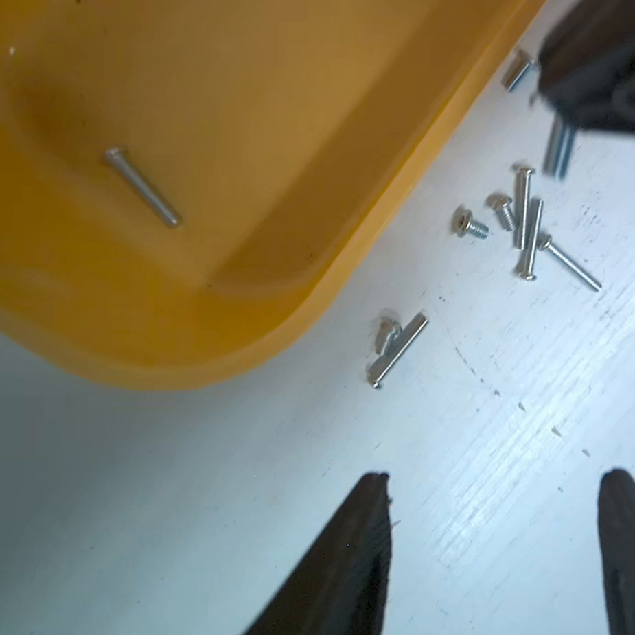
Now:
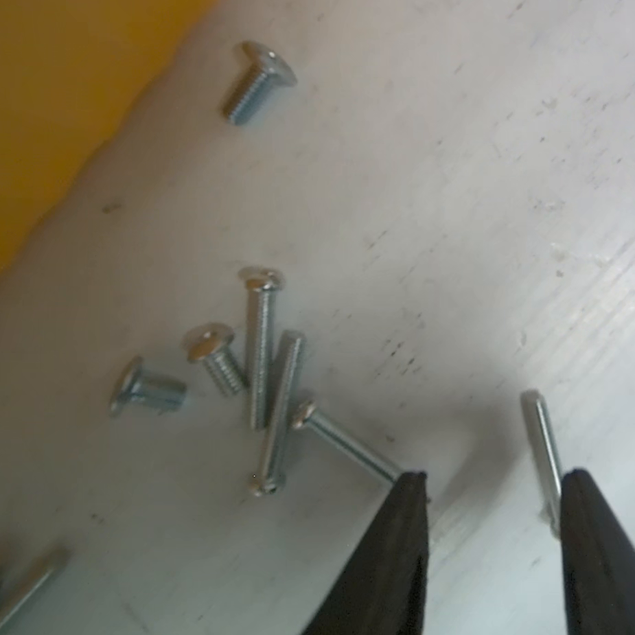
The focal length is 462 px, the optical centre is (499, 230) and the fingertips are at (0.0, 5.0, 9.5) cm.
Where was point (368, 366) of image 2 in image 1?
[573, 220]
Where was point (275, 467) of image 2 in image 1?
[532, 269]
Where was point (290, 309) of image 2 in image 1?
[537, 187]
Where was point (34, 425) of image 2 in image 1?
[413, 246]
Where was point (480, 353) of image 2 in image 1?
[630, 214]
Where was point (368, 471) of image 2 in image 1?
[575, 276]
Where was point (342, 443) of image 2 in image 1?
[562, 260]
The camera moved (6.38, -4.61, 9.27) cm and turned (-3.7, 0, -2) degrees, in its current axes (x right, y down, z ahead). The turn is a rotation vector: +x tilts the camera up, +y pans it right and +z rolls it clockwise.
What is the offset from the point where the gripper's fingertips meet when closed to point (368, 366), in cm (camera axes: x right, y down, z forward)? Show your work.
Match in image 1: (573, 220)
Lens distortion: small
Corrected for the turn = (573, 220) rotated by (3.7, 0, 2) degrees = (574, 193)
Shift in x = 574 - 368 = 206 px
Pixels from centre = 574 - 499 = 75 px
Depth = (focal length * move right - pixels from centre * move ahead) / shift = (462 * 6.38 - 75 * 9.27) / 206 = (2947.56 - 695.25) / 206 = 2252.31 / 206 = 10.9 cm
Right of the camera ≈ -3.1 cm
Down from the camera ≈ 3.0 cm
Offset = (right, down, depth) - fingertips = (-3.1, 3.0, 10.9) - (0.0, 5.0, 9.5) = (-3.1, -2.0, 1.4) cm
Would closing now pinch that exact spot? no
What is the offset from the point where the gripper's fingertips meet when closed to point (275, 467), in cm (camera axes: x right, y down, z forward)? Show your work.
Match in image 1: (532, 269)
Lens distortion: small
Corrected for the turn = (532, 269) rotated by (3.7, 0, 2) degrees = (531, 240)
Shift in x = 531 - 275 = 256 px
Pixels from centre = 531 - 499 = 32 px
Depth = (focal length * move right - pixels from centre * move ahead) / shift = (462 * 6.38 - 32 * 9.27) / 256 = (2947.56 - 296.64) / 256 = 2650.92 / 256 = 10.4 cm
Right of the camera ≈ -5.0 cm
Down from the camera ≈ 5.0 cm
Offset = (right, down, depth) - fingertips = (-5.0, 5.0, 10.4) - (0.0, 5.0, 9.5) = (-5.0, 0.0, 0.9) cm
Would closing now pinch that exact spot? no
